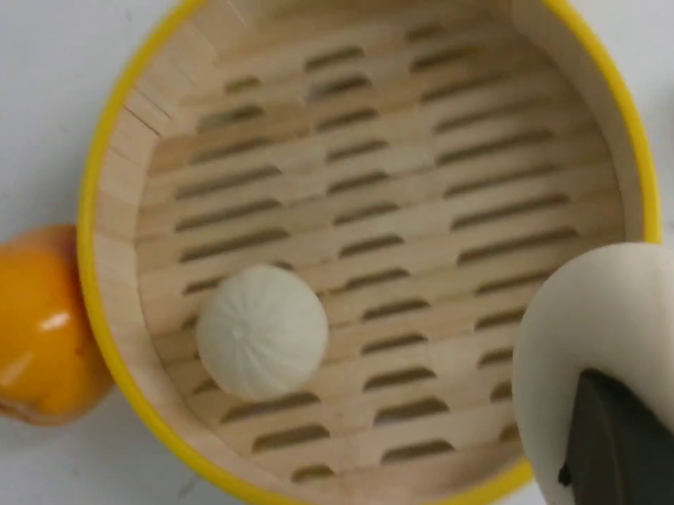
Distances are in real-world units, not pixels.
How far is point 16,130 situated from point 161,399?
0.20m

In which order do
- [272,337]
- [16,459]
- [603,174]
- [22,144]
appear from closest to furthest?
[272,337]
[603,174]
[16,459]
[22,144]

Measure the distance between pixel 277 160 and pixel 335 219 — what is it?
3.9 cm

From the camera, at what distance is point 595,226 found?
0.845 ft

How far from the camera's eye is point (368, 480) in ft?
0.81

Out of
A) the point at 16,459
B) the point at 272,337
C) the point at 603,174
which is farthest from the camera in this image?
the point at 16,459

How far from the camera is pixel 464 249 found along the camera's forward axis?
0.872ft

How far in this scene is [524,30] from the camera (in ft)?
0.88

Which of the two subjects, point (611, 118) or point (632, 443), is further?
point (611, 118)

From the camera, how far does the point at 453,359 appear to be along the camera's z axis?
25.4 centimetres

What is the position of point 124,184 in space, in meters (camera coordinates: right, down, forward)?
(-0.089, -0.029, 0.275)

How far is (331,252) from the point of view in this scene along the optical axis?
277 mm

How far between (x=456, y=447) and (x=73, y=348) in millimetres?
153

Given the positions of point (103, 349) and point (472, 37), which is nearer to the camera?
point (103, 349)

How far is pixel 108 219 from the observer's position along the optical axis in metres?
0.26

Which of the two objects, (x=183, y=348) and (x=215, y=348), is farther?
(x=183, y=348)

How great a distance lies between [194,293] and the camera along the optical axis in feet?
0.92

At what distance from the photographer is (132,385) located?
9.61 inches

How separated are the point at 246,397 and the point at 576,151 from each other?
0.17 m

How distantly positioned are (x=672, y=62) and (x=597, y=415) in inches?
10.19

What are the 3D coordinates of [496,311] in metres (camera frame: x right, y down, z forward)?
(0.065, 0.024, 0.255)

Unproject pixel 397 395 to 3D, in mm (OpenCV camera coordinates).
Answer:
(24, 58, 254)

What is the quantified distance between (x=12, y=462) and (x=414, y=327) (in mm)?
209
